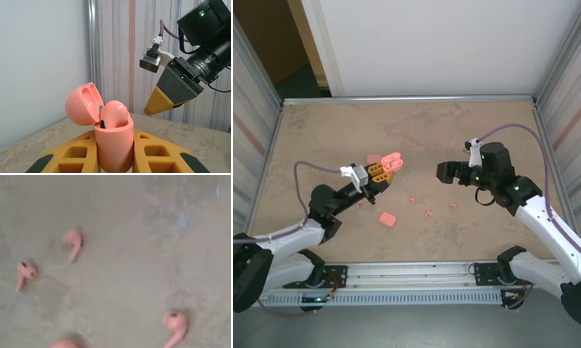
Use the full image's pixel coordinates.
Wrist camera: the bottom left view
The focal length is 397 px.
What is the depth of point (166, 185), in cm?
38.1
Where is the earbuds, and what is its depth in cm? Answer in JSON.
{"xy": [174, 328], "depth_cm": 31.4}
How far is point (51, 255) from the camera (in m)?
0.425
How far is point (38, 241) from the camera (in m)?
0.442
